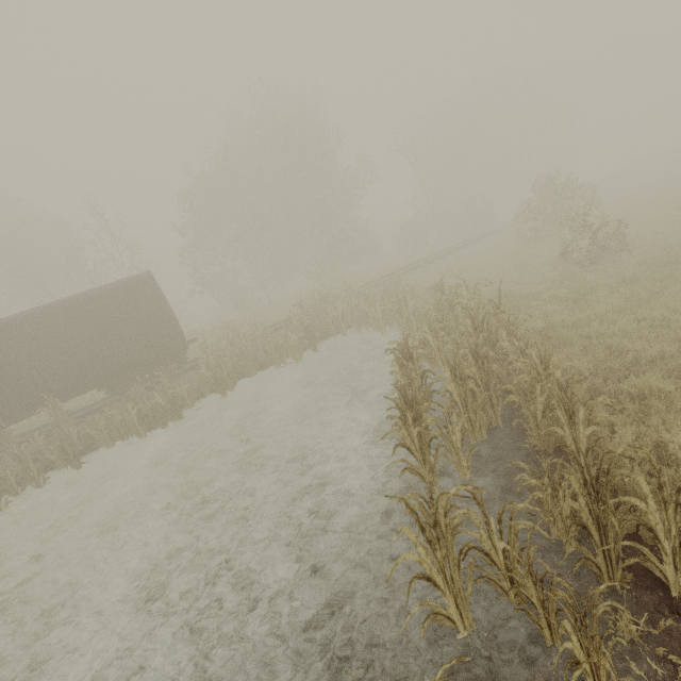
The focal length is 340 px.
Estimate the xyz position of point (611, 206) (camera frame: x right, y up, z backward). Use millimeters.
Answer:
(16378, 8077, -20594)

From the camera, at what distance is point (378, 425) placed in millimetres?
8203

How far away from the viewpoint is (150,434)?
12914 millimetres

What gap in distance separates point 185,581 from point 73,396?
38.7 ft

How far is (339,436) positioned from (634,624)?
5.81m

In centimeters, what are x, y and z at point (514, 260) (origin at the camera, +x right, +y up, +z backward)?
(861, 397, -1684)

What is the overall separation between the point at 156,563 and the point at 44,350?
37.3ft

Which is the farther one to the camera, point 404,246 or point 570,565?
point 404,246

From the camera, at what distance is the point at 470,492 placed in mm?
3367

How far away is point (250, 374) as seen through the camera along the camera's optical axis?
14.8 m

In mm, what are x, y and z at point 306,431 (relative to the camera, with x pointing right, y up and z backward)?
(-904, -2453, -9180)

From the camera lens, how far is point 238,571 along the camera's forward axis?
566 cm

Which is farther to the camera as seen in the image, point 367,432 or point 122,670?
point 367,432

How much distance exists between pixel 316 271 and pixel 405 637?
84.3 feet

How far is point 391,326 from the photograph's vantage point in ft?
48.1

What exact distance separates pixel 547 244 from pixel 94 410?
74.9 feet

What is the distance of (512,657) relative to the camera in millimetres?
3426

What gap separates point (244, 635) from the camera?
15.2 feet

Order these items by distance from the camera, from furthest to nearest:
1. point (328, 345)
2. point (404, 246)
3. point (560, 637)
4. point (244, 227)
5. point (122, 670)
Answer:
point (404, 246), point (244, 227), point (328, 345), point (122, 670), point (560, 637)

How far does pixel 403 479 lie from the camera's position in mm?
6234

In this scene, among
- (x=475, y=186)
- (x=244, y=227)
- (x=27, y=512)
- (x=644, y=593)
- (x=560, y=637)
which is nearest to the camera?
(x=560, y=637)

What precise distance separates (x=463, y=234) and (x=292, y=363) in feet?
74.7

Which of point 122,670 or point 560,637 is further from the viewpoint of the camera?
point 122,670
